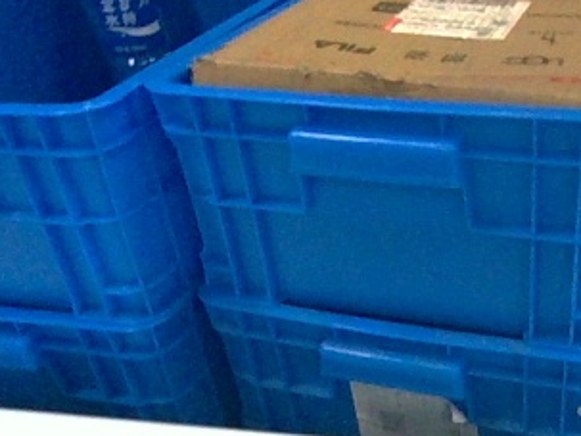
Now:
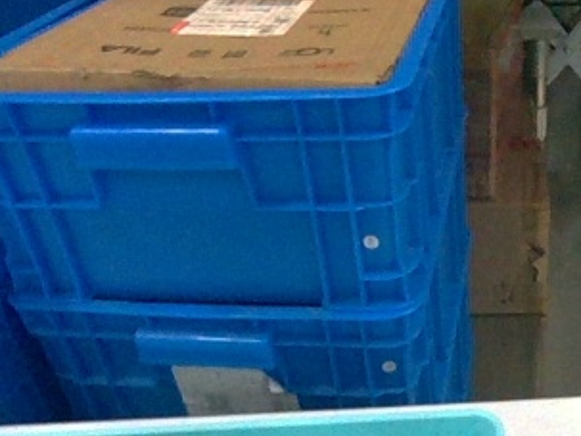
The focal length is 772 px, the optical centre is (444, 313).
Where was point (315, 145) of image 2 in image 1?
[547, 168]
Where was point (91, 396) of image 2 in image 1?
[264, 399]
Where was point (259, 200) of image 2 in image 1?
[475, 221]
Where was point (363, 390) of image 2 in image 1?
[552, 432]
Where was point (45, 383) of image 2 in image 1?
[221, 380]
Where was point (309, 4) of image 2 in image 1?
[526, 6]
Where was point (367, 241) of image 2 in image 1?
out of view
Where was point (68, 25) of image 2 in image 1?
[281, 17]
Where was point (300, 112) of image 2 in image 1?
[537, 132]
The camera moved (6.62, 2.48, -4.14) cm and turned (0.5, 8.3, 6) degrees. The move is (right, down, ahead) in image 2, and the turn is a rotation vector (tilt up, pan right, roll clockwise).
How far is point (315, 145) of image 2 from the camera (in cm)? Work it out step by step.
Same point in image 1: (547, 168)
Lens distortion: small
Corrected for the turn = (547, 168) rotated by (-0.5, -8.3, -6) degrees = (419, 172)
Parallax in x = 419 - 315 = 104 px
Pixels from centre = 419 - 444 = -25 px
Depth = (focal length * move right - pixels from centre * move ahead) / parallax = (772 * 6.62 - (-25) * (-4.14)) / 104 = (5110.64 - 103.5) / 104 = 5007.14 / 104 = 48.1 cm
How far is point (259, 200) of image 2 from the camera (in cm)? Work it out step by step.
Same point in image 1: (475, 221)
Lens distortion: small
Corrected for the turn = (475, 221) rotated by (-0.5, -8.3, -6) degrees = (354, 230)
Parallax in x = 354 - 259 = 95 px
Pixels from centre = 354 - 444 = -90 px
Depth = (focal length * move right - pixels from centre * move ahead) / parallax = (772 * 6.62 - (-90) * (-4.14)) / 95 = (5110.64 - 372.6) / 95 = 4738.04 / 95 = 49.9 cm
